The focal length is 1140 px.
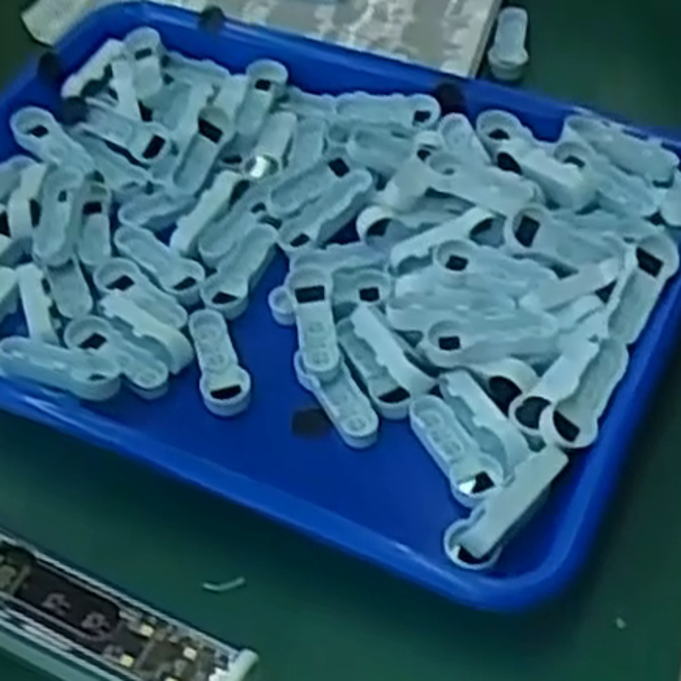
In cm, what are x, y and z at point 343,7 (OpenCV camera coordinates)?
(0.2, -16.2, 57.1)

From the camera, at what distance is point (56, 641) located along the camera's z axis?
346mm

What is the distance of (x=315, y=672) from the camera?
0.379m

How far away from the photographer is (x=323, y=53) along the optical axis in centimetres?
54.1

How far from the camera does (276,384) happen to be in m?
0.452

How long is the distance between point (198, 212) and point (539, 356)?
161mm

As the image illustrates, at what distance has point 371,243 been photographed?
478 mm

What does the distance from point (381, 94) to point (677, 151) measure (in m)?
0.133

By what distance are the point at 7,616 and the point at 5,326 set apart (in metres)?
0.148

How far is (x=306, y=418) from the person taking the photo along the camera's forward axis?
44.0 centimetres

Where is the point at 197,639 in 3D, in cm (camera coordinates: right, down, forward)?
(-4.5, 9.3, 34.7)

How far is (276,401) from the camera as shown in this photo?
0.447 meters

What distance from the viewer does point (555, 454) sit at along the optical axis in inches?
15.98

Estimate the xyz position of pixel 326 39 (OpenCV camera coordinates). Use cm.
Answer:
(-0.7, -14.3, 55.8)

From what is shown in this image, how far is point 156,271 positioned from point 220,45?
5.19 inches

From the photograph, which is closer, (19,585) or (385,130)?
(19,585)

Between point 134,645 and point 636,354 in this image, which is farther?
point 636,354

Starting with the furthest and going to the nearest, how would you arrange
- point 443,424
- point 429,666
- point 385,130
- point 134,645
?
point 385,130 > point 443,424 > point 429,666 > point 134,645

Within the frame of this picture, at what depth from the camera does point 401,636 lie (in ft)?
1.267

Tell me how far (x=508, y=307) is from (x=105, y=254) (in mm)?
172

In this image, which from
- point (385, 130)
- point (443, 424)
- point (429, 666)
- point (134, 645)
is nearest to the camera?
point (134, 645)

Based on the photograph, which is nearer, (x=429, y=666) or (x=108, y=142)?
(x=429, y=666)

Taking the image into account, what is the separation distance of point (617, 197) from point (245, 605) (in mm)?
230
